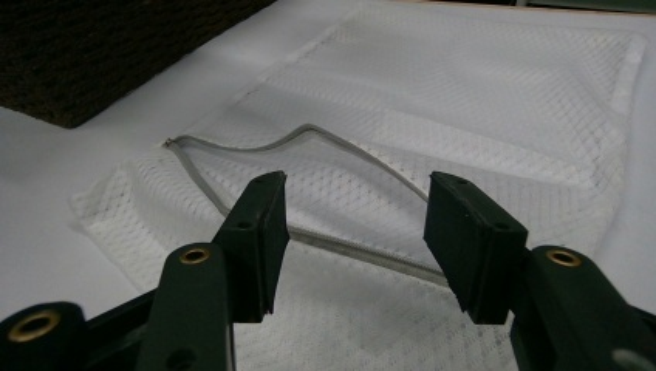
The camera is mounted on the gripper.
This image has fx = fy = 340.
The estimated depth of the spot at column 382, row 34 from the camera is 14 inches.
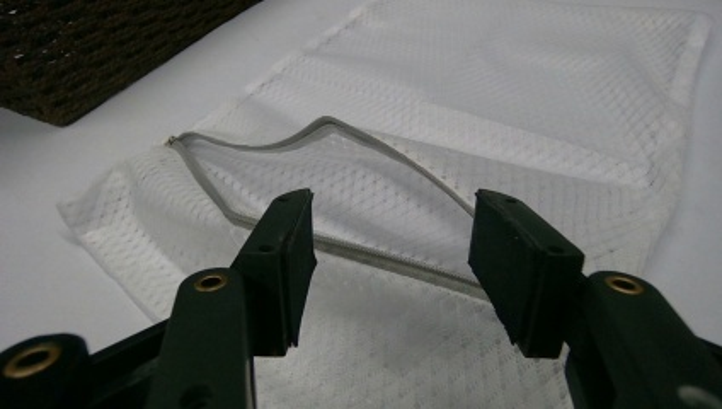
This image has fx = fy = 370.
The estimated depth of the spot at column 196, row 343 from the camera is 2 inches.
